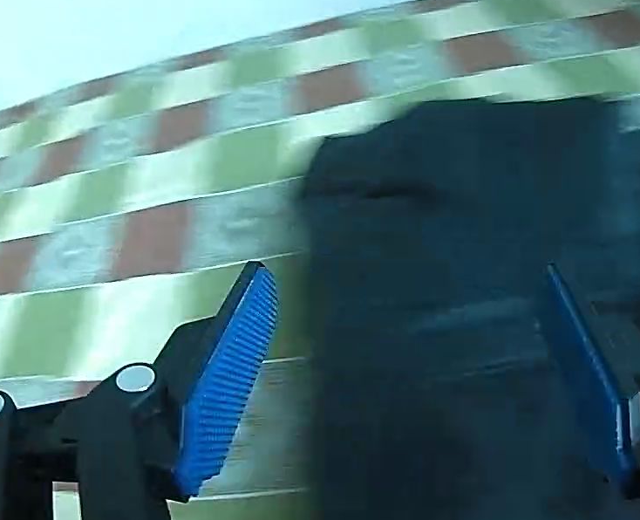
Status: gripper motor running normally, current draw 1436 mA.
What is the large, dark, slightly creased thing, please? A piece of dark fabric
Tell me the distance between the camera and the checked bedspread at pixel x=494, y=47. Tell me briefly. 60.7 cm or so.
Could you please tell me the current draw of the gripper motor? The gripper motor is drawing 1436 mA.
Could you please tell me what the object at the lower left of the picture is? A gripper finger
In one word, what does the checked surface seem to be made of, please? Fabric
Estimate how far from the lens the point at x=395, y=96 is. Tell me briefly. Looks like 58.6 cm.
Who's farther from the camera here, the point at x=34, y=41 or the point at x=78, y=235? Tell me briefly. Looks like the point at x=34, y=41.
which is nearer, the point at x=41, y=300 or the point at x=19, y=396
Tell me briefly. The point at x=19, y=396, by the look of it.
